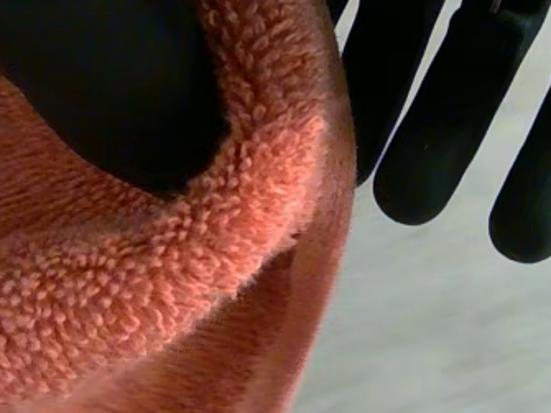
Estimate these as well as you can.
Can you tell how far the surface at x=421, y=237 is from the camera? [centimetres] 55.7 centimeters.
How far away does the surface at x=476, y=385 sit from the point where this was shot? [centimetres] 55.2 centimeters.
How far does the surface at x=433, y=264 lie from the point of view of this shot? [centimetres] 55.7 centimeters.
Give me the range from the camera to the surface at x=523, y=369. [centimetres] 56.2 centimeters.
